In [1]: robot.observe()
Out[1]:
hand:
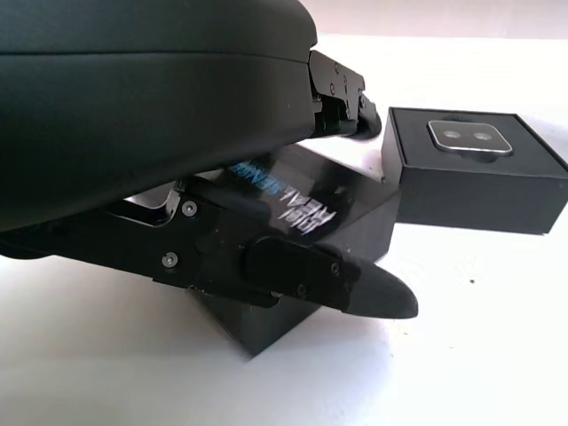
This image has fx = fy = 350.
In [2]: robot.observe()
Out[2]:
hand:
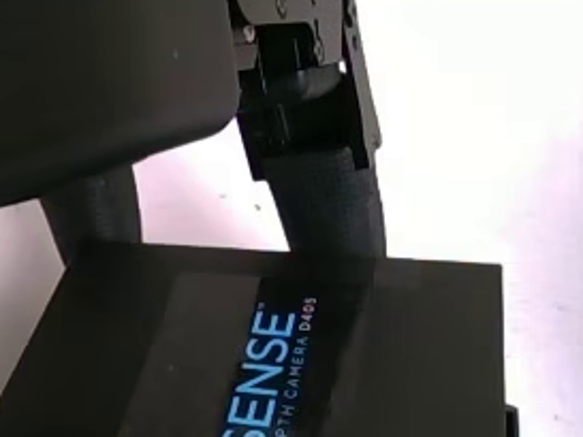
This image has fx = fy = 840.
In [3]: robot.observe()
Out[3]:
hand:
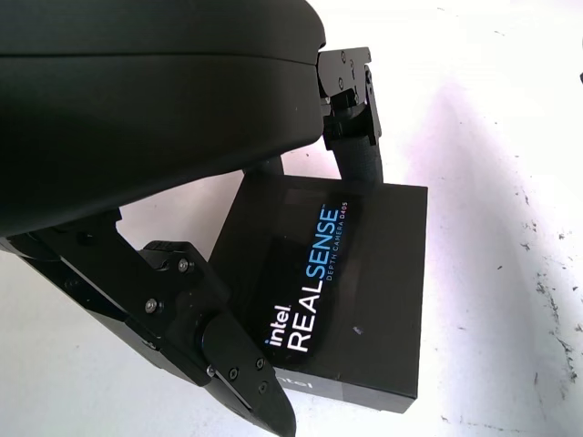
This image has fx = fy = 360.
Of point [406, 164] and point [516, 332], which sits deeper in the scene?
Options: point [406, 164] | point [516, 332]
point [406, 164]
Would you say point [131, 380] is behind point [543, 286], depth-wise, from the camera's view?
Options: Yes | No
No
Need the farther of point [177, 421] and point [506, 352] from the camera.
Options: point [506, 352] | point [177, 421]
point [506, 352]
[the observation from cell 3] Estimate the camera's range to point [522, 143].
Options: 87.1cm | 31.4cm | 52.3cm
31.4cm
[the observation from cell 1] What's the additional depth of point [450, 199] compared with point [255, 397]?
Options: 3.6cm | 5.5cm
5.5cm
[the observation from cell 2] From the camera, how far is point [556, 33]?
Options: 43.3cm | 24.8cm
43.3cm
